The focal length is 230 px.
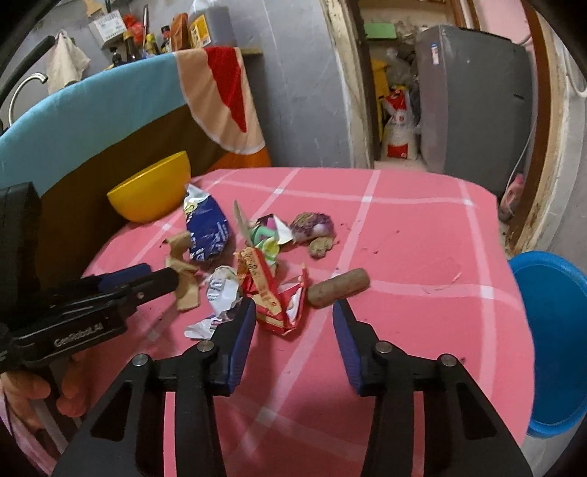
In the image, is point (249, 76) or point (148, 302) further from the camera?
point (249, 76)

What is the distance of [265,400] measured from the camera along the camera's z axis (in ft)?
0.30

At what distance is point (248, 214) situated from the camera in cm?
23.1

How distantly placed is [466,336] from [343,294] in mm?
77

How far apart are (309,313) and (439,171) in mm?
1041

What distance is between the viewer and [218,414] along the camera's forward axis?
0.09m

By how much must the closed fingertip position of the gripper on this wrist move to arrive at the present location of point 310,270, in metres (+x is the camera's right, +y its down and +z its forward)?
(0.012, -0.018, 0.028)

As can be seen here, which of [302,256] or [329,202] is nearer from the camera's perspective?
[302,256]

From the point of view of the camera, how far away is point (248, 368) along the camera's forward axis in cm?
10.8

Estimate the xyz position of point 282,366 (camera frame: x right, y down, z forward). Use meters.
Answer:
(-0.005, 0.064, 0.106)

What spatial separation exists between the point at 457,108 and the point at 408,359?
0.97m

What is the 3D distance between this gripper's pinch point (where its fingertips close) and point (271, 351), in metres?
0.03

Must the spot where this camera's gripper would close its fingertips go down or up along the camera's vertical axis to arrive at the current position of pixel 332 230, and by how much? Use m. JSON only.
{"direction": "up", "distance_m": 0.047}

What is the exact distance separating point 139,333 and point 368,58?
56.21 inches

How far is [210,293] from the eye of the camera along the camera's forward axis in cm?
12.0

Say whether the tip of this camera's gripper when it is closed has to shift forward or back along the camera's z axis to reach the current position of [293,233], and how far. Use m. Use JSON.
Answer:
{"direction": "forward", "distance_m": 0.049}

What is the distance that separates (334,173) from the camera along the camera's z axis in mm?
258

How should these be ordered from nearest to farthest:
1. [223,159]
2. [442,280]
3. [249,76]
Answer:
1. [442,280]
2. [223,159]
3. [249,76]

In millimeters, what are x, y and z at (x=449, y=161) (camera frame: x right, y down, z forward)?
(675, -352, 740)

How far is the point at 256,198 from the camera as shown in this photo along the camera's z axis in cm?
24.9

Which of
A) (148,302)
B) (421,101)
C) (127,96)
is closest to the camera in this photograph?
(148,302)

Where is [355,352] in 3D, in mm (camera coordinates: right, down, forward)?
(24, 40, 74)

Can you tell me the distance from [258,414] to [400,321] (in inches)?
3.49

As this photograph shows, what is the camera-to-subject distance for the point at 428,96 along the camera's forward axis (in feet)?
2.53

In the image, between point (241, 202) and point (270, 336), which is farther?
point (241, 202)

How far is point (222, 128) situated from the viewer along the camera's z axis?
40.1cm

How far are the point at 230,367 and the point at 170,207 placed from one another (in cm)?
25.2
